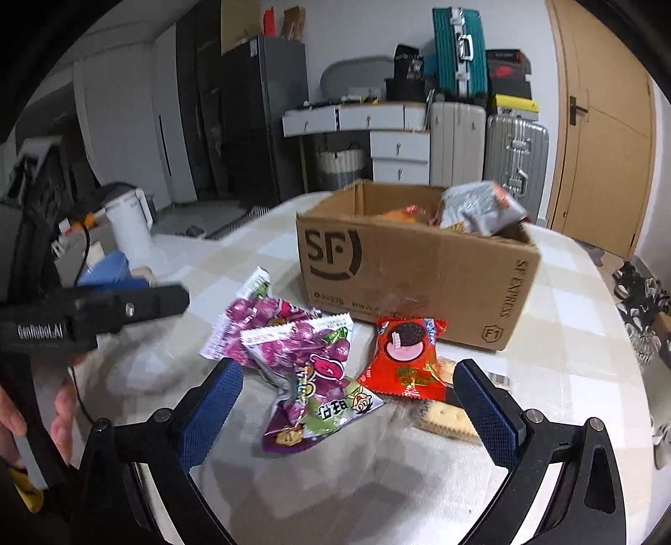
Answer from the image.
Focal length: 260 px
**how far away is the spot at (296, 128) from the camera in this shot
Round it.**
Estimated at 1.67 meters.

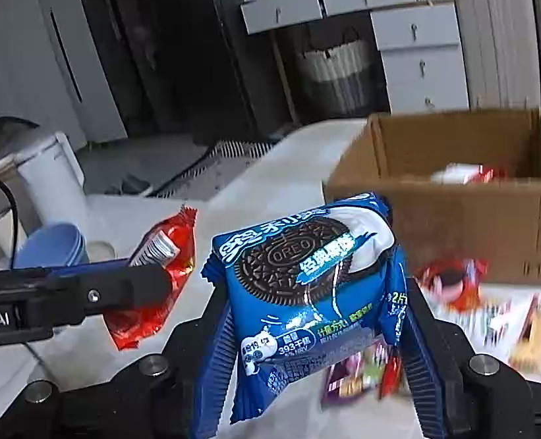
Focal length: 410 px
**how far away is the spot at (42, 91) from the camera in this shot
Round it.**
Estimated at 3.20 meters.

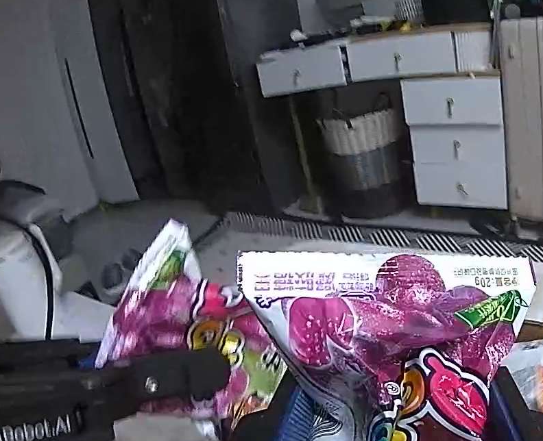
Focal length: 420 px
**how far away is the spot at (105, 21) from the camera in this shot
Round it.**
Estimated at 2.74 meters.

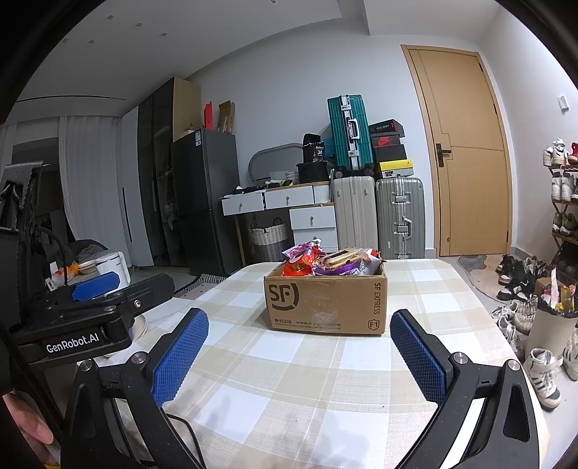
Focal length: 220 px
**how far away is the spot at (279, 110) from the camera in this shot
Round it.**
Estimated at 2.24 meters.

